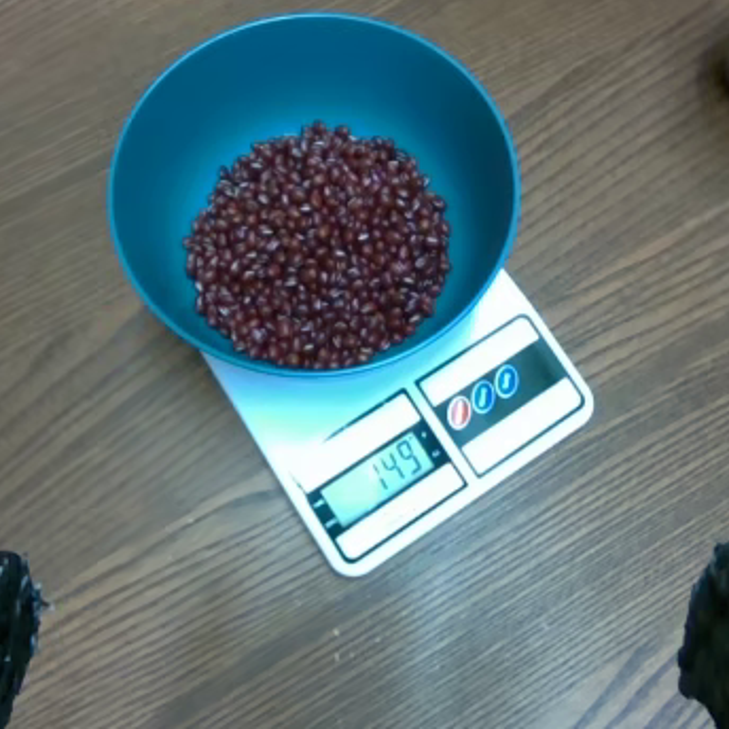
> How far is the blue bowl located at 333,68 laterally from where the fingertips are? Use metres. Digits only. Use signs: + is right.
-0.019
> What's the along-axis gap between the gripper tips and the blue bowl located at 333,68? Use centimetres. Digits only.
28.4
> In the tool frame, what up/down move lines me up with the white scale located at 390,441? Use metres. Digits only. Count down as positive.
0.113
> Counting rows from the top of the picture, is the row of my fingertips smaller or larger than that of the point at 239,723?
smaller
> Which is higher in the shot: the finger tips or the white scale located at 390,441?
the white scale located at 390,441
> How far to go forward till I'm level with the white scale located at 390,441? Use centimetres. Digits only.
20.7
